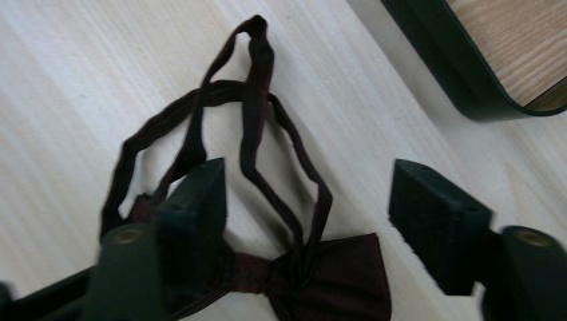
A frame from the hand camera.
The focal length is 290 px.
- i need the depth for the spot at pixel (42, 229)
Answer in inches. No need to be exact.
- About 5 in.
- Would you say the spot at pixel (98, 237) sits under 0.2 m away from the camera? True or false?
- True.
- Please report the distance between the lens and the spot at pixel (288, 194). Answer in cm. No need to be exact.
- The spot at pixel (288, 194) sits about 14 cm away.
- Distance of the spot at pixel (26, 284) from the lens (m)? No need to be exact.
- Roughly 0.13 m.
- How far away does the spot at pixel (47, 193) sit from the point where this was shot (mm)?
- Depth: 133 mm.
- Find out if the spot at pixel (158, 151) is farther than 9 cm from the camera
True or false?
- True.
